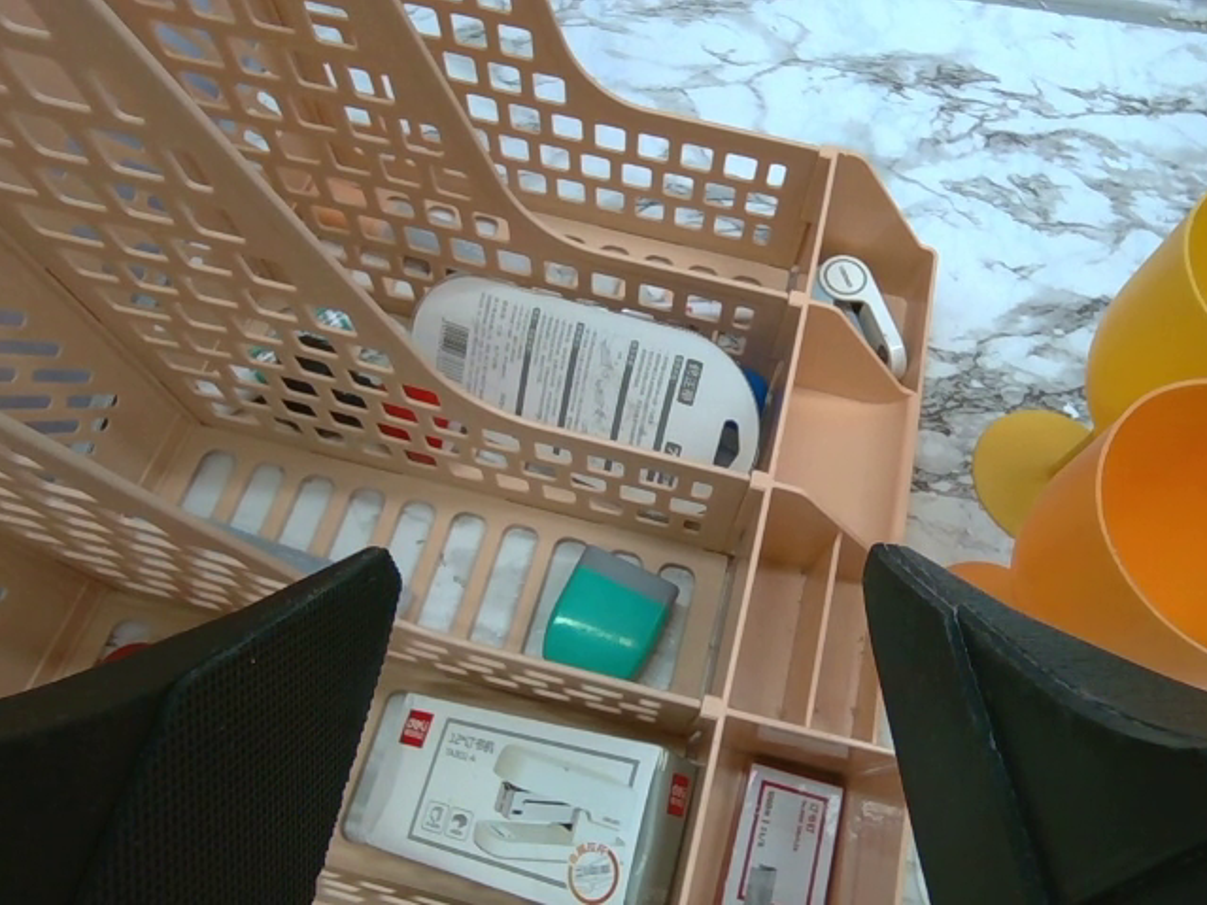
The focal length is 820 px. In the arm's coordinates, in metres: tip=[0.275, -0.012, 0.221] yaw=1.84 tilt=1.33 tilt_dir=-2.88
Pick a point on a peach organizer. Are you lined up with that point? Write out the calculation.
Peach organizer: at (186, 191)
Spot straight below the gripper: (620, 699)
Gap right in the image ≈ -0.117 m
Gap up in the image ≈ 0.108 m
Image right, in the arm's axes = (cos(yaw), sin(yaw)) = (cos(1.84), sin(1.84)) = (-0.266, 0.964)
Image up, in the arm's axes = (-sin(yaw), cos(yaw)) = (-0.964, -0.266)
Move = gap right × image right + gap up × image up = -0.117 × (-0.266, 0.964) + 0.108 × (-0.964, -0.266) = (-0.073, -0.142) m
Goal = tip + move = (0.275, -0.012) + (-0.073, -0.142) = (0.202, -0.154) m
Length of the move = √((-0.073)² + (-0.142)²) = 0.160 m
Lined up (within 0.02 m)? 0.160 ≥ 0.02, so no
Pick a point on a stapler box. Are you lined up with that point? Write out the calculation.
Stapler box: at (535, 805)
Spot straight below the gripper: (620, 699)
Gap right in the image ≈ -0.026 m
Gap up in the image ≈ -0.031 m
Image right, in the arm's axes = (cos(yaw), sin(yaw)) = (cos(1.84), sin(1.84)) = (-0.266, 0.964)
Image up, in the arm's axes = (-sin(yaw), cos(yaw)) = (-0.964, -0.266)
Move = gap right × image right + gap up × image up = -0.026 × (-0.266, 0.964) + (-0.031) × (-0.964, -0.266) = (0.037, -0.017) m
Goal = tip + move = (0.275, -0.012) + (0.037, -0.017) = (0.312, -0.029) m
Length of the move = √(0.037² + (-0.017)²) = 0.041 m
Lined up (within 0.02 m)? 0.041 ≥ 0.02, so no
